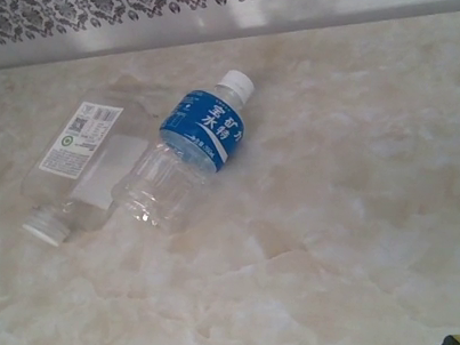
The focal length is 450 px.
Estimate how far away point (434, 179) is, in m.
0.332
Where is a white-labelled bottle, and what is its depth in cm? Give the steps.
Position in the image: (99, 143)
Edge pixels: (40, 237), (130, 101)
Span in the image = √((130 - 40)² + (237 - 101)²) = 163 px
Physical span ≈ 15.3 cm
Depth = focal length × physical span / span in the image = 450 × 15.3 / 163 = 42.2 cm
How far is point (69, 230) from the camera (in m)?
0.426
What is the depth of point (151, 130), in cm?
47.7
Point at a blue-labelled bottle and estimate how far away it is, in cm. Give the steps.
Position in the image: (201, 133)
Edge pixels: (139, 220), (245, 75)
Span in the image = √((245 - 139)² + (220 - 75)²) = 180 px
Physical span ≈ 16.4 cm
Depth = focal length × physical span / span in the image = 450 × 16.4 / 180 = 41.0 cm
